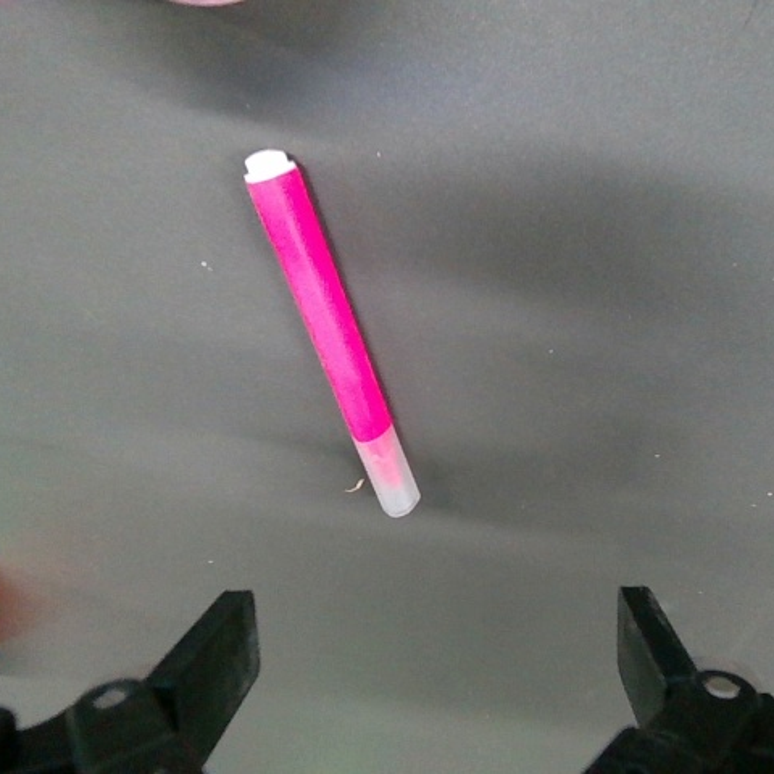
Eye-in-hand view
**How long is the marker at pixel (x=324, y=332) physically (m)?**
approx. 0.133 m

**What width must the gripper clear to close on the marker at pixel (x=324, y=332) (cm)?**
approx. 1.5 cm

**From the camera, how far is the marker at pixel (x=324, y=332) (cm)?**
approx. 19.9 cm

